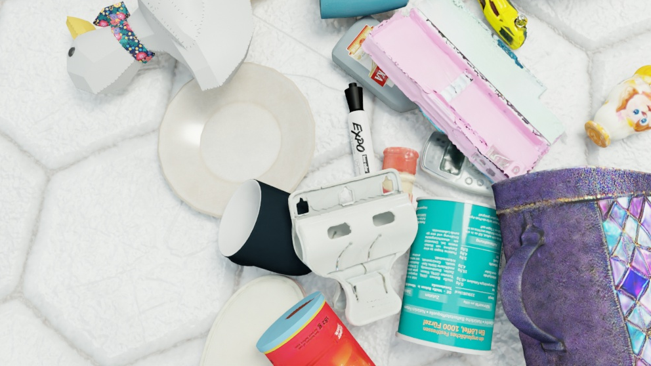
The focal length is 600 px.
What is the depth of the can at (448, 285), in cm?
63.2
